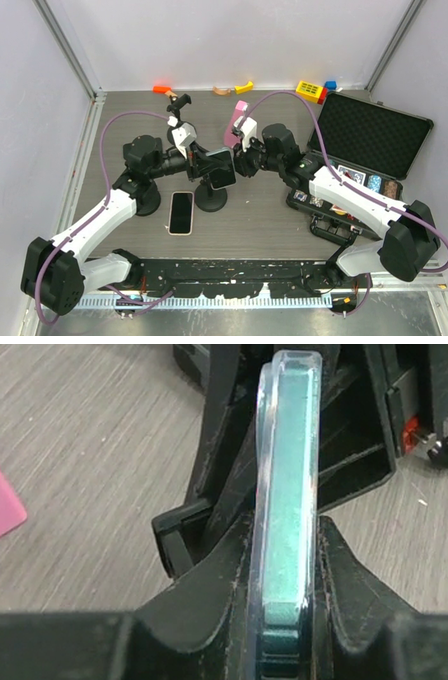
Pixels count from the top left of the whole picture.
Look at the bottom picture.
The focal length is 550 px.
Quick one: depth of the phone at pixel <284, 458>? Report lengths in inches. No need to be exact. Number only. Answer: 4
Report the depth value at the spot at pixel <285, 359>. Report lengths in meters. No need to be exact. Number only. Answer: 0.11
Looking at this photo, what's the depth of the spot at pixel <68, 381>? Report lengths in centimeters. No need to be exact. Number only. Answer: 51
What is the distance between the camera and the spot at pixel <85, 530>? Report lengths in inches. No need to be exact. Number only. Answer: 17
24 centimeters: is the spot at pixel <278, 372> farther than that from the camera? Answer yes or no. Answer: No
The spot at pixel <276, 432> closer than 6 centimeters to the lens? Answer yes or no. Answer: No
